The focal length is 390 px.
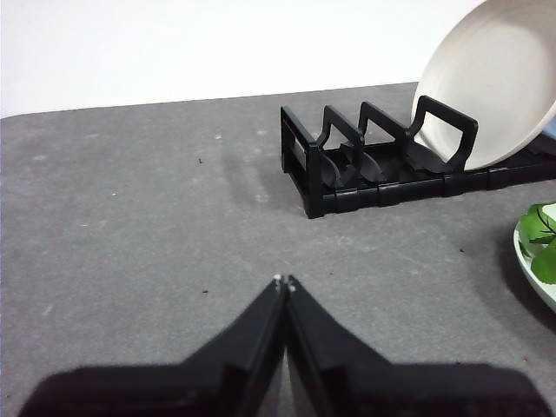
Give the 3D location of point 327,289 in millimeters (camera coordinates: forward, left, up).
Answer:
(305, -33, -63)

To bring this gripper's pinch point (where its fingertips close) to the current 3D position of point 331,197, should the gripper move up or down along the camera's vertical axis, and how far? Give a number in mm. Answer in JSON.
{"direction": "up", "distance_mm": 38}

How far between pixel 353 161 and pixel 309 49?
1.376ft

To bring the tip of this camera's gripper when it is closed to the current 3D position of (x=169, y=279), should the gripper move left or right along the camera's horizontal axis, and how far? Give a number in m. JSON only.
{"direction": "left", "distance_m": 0.092}

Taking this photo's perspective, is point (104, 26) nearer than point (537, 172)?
No

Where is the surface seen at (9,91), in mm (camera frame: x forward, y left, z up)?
(655, 455, 195)

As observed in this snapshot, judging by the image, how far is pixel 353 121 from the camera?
0.630 meters

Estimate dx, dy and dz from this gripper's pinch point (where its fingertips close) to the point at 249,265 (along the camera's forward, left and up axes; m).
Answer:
(0.198, 0.029, -0.020)

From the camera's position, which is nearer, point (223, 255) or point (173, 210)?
point (223, 255)

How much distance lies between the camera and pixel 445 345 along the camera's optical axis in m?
0.260

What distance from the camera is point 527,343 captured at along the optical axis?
0.855ft

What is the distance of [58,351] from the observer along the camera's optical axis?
0.261m

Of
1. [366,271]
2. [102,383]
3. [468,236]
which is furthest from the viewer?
[468,236]

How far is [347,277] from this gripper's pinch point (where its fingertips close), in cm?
19.3

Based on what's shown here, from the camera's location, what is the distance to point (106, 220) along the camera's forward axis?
39.2cm

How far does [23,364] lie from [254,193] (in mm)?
253

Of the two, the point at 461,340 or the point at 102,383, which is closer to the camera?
the point at 102,383

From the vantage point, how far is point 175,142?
1.835 feet

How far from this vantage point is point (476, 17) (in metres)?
0.458

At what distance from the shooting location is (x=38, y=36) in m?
0.626

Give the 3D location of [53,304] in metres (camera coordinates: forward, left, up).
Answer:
(0.297, 0.173, -0.072)

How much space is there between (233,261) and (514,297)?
8.63 inches

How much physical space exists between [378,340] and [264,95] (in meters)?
0.570

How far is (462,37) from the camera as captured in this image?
473 millimetres

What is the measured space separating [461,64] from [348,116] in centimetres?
20.1

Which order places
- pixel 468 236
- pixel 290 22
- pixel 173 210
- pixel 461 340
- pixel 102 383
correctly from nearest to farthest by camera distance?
pixel 102 383 → pixel 461 340 → pixel 468 236 → pixel 173 210 → pixel 290 22

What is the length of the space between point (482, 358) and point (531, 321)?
0.177ft
